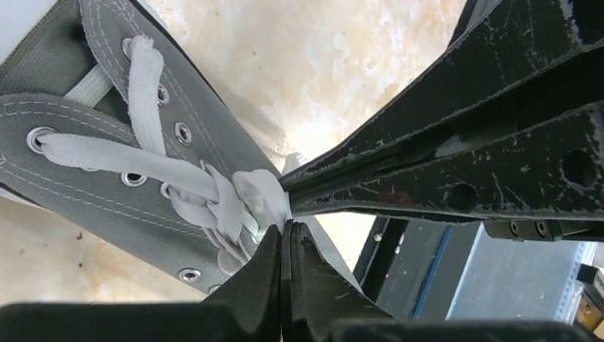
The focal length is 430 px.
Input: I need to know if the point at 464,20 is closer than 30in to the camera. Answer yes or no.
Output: Yes
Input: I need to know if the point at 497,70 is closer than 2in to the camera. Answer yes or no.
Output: No
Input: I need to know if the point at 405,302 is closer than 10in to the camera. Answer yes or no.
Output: No
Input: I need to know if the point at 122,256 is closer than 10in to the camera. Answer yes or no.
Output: Yes
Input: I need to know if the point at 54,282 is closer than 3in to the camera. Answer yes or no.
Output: No
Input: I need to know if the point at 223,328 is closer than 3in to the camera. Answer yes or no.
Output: Yes
